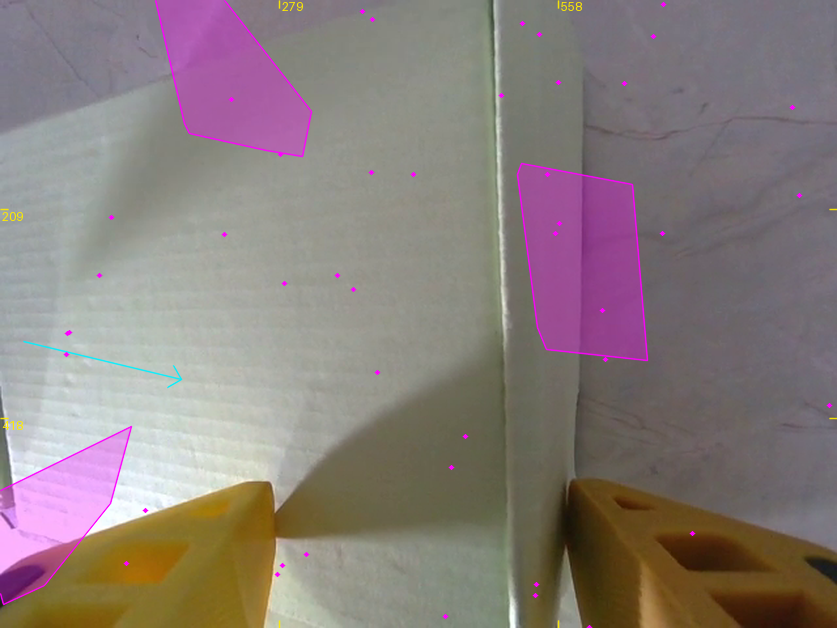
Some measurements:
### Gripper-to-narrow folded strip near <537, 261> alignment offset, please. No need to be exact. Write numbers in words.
sixteen millimetres right / forty-eight millimetres up

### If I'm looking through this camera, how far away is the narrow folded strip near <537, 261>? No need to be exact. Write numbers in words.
seventy-one millimetres

